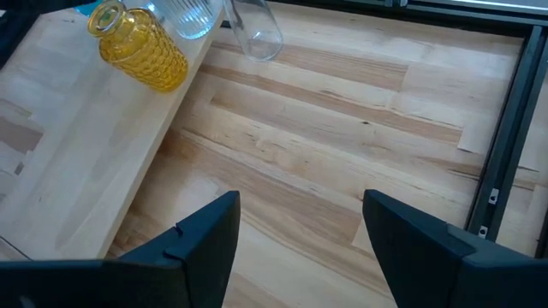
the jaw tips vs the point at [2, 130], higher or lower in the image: lower
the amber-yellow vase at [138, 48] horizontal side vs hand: left
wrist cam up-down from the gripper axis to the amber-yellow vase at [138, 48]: up by 5.9 centimeters
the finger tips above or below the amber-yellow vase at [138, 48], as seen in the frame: below
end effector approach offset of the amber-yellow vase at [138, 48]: 21.2 centimeters
